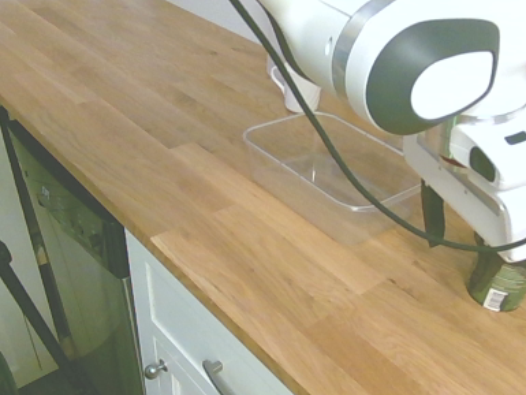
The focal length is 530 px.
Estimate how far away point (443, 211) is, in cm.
60.9
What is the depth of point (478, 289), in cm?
56.9
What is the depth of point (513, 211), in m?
0.44
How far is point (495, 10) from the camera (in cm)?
37.7
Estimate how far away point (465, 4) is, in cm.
36.7
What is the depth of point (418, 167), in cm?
58.3
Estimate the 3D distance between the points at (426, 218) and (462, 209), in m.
0.10
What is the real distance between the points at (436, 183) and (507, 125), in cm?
12.2
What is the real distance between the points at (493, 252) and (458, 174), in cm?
8.3
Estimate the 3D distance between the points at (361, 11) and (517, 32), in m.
0.12
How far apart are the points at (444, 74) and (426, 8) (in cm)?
4.5
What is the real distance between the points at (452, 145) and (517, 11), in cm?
11.7
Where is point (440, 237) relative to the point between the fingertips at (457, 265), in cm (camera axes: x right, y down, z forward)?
-1.3, -3.3, 2.2
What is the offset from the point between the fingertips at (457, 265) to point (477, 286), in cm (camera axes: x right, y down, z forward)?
0.7, 1.9, -5.0
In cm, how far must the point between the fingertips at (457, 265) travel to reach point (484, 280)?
5.7
